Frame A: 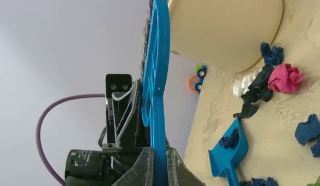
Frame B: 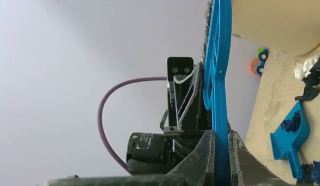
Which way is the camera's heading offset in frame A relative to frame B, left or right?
Right.

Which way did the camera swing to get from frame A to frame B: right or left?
Left.

